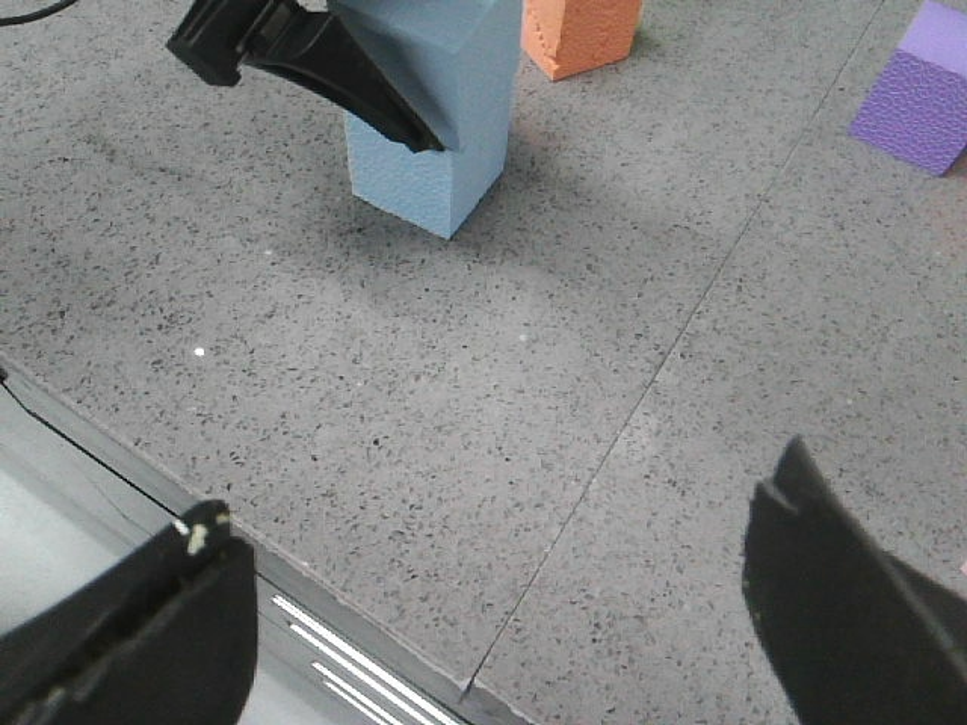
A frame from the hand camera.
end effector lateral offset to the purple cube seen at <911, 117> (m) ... right by 0.24
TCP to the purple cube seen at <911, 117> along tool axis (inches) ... 14
